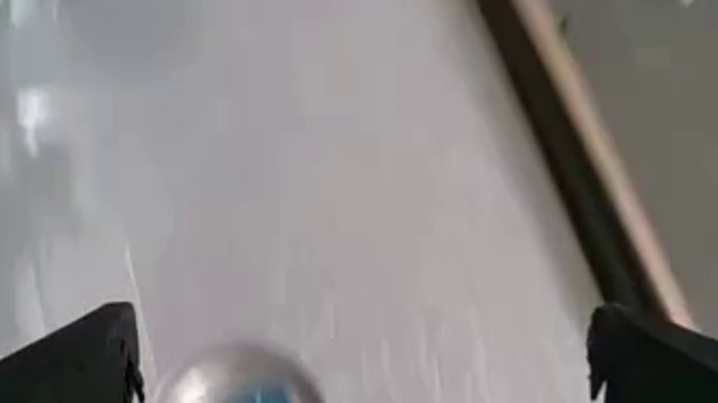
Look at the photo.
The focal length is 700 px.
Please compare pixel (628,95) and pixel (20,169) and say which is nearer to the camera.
It looks like pixel (20,169) is nearer.
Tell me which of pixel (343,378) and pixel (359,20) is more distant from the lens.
Pixel (359,20) is further.
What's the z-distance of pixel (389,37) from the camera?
Approximately 400 mm.
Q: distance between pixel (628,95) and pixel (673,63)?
About 149 mm, straight-line.
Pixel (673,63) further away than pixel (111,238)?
yep
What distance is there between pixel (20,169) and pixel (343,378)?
Just about 187 mm.
